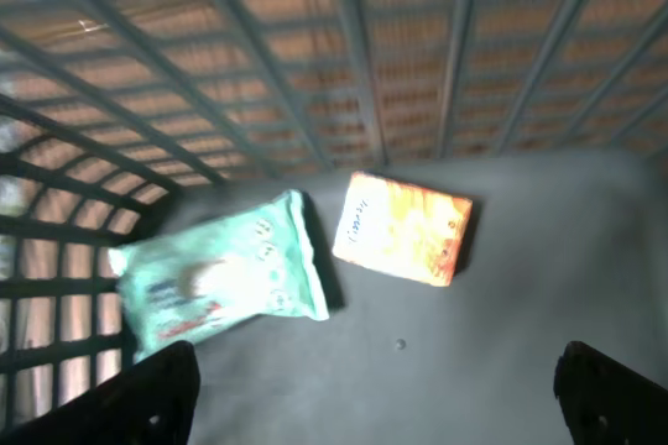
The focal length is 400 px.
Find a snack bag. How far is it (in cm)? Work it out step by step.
Location: (402, 224)
Opposite edges: (342, 214), (458, 244)
Apparent size = √((458 − 342)² + (244 − 214)²) = 120 px
Actual size ≈ 7.1 cm
Depth = focal length × actual size ÷ apparent size = 400 × 7.1 ÷ 120 = 23.7 cm
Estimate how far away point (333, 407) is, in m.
0.26
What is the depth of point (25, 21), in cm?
11.6
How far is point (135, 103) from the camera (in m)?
0.16
